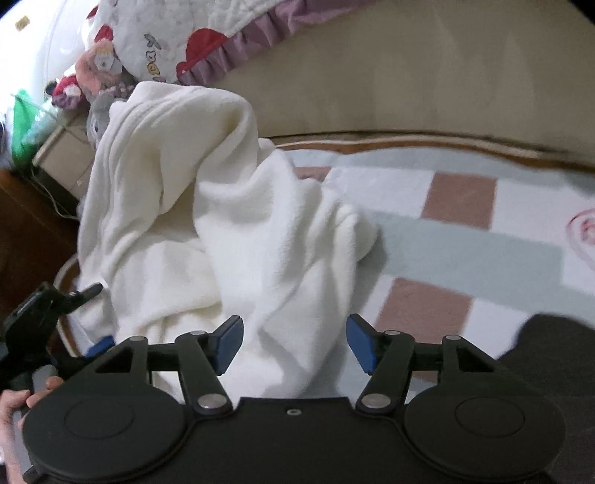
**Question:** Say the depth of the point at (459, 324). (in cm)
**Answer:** Maybe 16.5 centimeters.

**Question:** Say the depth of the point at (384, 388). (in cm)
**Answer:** Maybe 6.1 centimeters.

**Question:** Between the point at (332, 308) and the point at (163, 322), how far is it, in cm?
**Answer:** approx 15.5 centimeters

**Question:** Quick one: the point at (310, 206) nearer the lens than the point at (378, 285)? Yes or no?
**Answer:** yes

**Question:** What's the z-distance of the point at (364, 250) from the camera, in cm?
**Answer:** The camera is 21.0 centimeters from the point at (364, 250).

